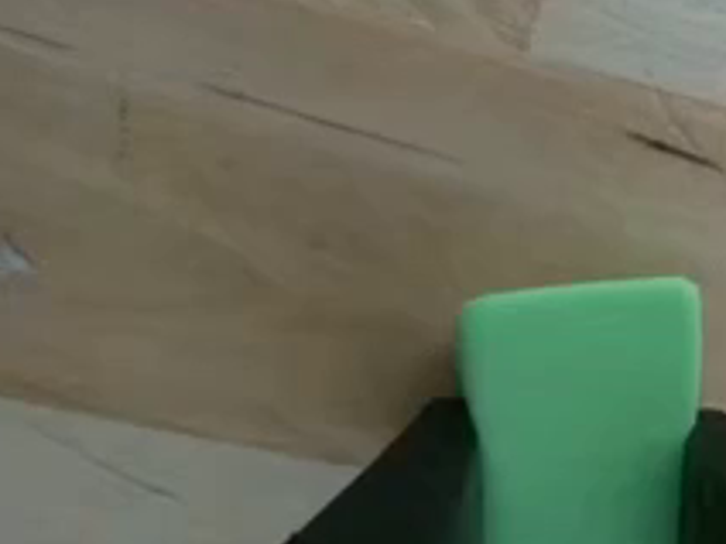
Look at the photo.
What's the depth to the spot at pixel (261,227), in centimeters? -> 10.0
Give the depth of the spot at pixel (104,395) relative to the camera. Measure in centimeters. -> 10.6
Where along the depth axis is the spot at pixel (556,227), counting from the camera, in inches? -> 3.9
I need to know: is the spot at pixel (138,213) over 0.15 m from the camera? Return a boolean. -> false
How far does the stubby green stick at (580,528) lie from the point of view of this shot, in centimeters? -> 9.9
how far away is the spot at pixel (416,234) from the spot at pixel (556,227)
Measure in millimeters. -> 13
